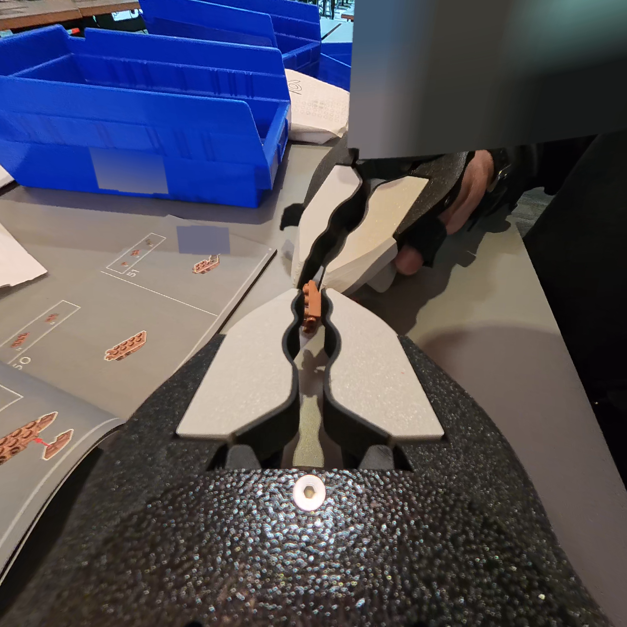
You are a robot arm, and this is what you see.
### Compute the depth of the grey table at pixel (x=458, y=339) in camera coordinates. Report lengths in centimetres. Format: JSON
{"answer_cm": 21.4}

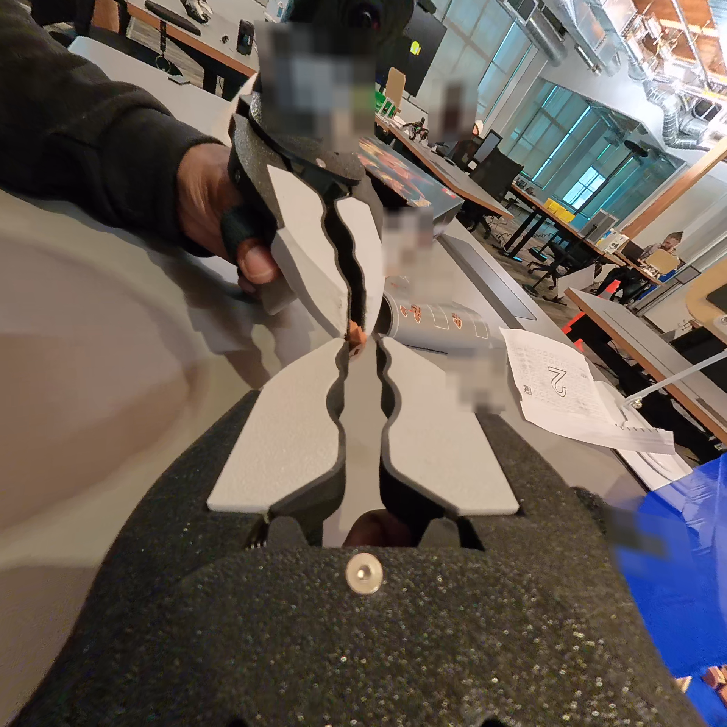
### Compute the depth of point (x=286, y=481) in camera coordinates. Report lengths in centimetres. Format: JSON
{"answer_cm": 6.8}

